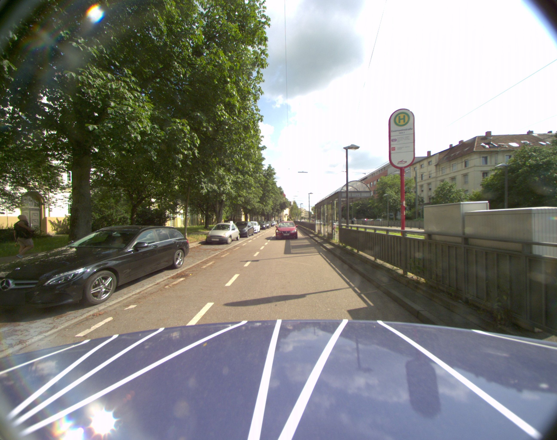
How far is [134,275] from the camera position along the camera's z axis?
475 cm

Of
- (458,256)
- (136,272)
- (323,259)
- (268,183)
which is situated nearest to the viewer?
(458,256)

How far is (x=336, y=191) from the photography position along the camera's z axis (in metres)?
11.8

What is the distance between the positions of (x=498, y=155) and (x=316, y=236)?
51.6m

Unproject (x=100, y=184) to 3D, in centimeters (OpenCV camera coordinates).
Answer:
(-1083, -230, 1181)

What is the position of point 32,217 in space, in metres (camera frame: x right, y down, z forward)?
(-26.02, -0.49, 20.58)

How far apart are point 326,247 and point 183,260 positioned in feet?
22.1

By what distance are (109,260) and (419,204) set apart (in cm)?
5793

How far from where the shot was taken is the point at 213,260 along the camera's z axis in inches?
345

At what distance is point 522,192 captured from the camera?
20878mm

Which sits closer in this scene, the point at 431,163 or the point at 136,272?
the point at 136,272

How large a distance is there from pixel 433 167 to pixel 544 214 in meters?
37.1

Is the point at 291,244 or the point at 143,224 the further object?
the point at 143,224

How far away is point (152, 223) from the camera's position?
27551 millimetres

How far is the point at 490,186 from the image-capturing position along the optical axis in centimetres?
2382

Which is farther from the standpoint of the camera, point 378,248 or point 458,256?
point 378,248

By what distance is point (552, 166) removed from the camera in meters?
18.7

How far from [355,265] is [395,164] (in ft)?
10.8

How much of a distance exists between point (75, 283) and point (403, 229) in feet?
21.7

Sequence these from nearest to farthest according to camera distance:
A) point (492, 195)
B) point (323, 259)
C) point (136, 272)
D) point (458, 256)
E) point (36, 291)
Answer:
1. point (458, 256)
2. point (36, 291)
3. point (136, 272)
4. point (323, 259)
5. point (492, 195)

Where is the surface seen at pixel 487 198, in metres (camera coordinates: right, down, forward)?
(28.17, -3.21, 26.57)

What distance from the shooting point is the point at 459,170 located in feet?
147

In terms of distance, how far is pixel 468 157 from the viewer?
4294 centimetres
